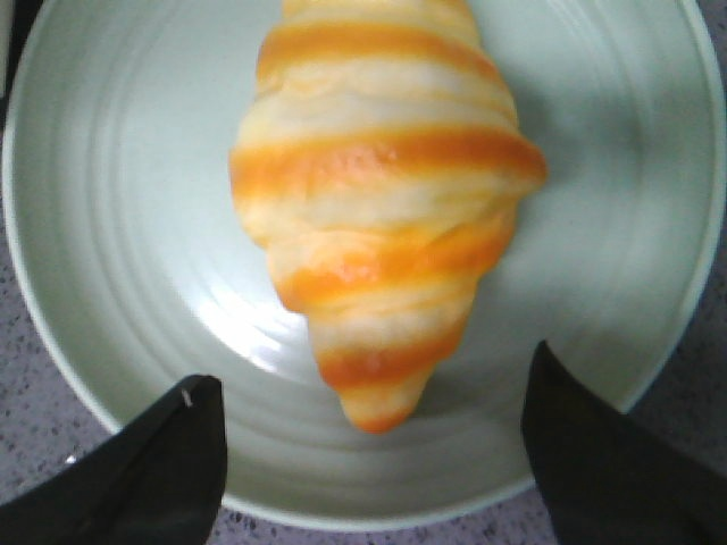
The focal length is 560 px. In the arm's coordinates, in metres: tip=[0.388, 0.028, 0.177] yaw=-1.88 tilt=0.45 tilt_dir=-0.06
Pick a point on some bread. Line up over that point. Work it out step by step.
Bread: at (384, 165)
Going straight down, the gripper lands at: (386, 391)
Offset right in the picture ≈ 0.003 m
Offset up in the picture ≈ 0.054 m
Picture right, in the arm's axes = (cos(yaw), sin(yaw)) = (cos(-1.88), sin(-1.88)) = (-0.304, -0.953)
Picture up, in the arm's axes = (-sin(yaw), cos(yaw)) = (0.953, -0.304)
Move = offset right × picture right + offset up × picture up = 0.003 × (-0.304, -0.953) + 0.054 × (0.953, -0.304) = (0.051, -0.019) m
New position = tip + move = (0.388, 0.028) + (0.051, -0.019) = (0.439, 0.009) m
Distance to move = √(0.051² + (-0.019)²) = 0.054 m
Lined up to begin with (within 0.02 m)? 0.054 ≥ 0.02, so no
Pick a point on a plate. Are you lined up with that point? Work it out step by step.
Plate: at (144, 283)
Going straight down, the gripper lands at: (386, 391)
Offset right in the picture ≈ -0.078 m
Offset up in the picture ≈ 0.032 m
Picture right, in the arm's axes = (cos(yaw), sin(yaw)) = (cos(-1.88), sin(-1.88)) = (-0.304, -0.953)
Picture up, in the arm's axes = (-sin(yaw), cos(yaw)) = (0.953, -0.304)
Move = offset right × picture right + offset up × picture up = -0.078 × (-0.304, -0.953) + 0.032 × (0.953, -0.304) = (0.054, 0.065) m
New position = tip + move = (0.388, 0.028) + (0.054, 0.065) = (0.442, 0.093) m
Distance to move = √(0.054² + 0.065²) = 0.085 m
Lined up (within 0.02 m)? 0.085 ≥ 0.02, so no
